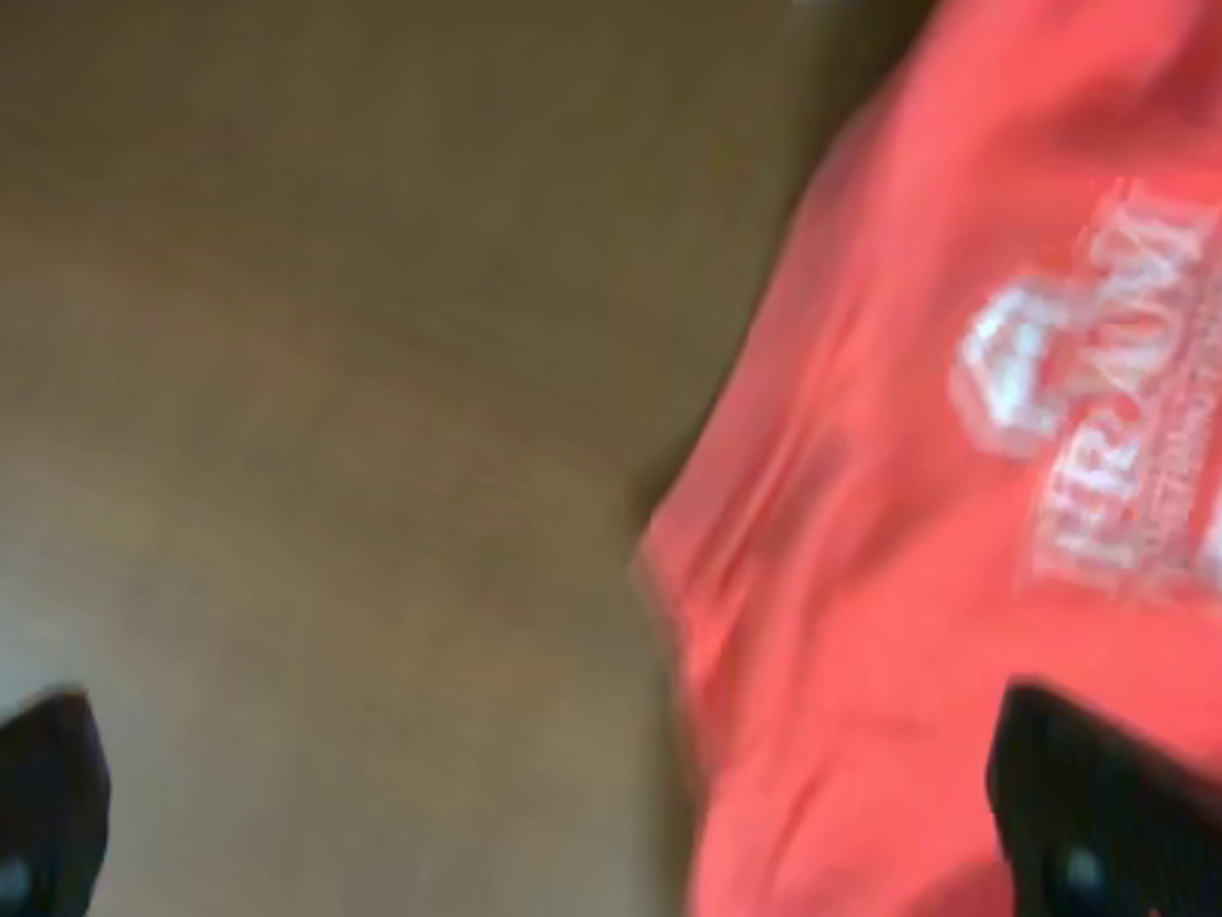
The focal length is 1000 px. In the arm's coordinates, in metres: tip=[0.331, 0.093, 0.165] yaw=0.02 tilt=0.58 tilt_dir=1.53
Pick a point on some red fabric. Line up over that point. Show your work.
Red fabric: pixel (1113, 456)
Going straight down, the gripper lands at: (525, 589)
Offset right in the picture ≈ 0.158 m
Offset up in the picture ≈ 0.037 m
Picture right, in the arm's axes = (cos(yaw), sin(yaw)) = (cos(0.02), sin(0.02)) = (1.000, 0.020)
Picture up, in the arm's axes = (-sin(yaw), cos(yaw)) = (-0.020, 1.000)
Move = offset right × picture right + offset up × picture up = 0.158 × (1.000, 0.020) + 0.037 × (-0.020, 1.000) = (0.157, 0.040) m
New position = tip + move = (0.331, 0.093) + (0.157, 0.040) = (0.488, 0.133) m
Length of the move = √(0.157² + 0.040²) = 0.162 m
Lined up before moving (within 0.02 m)? 0.162 ≥ 0.02, so no
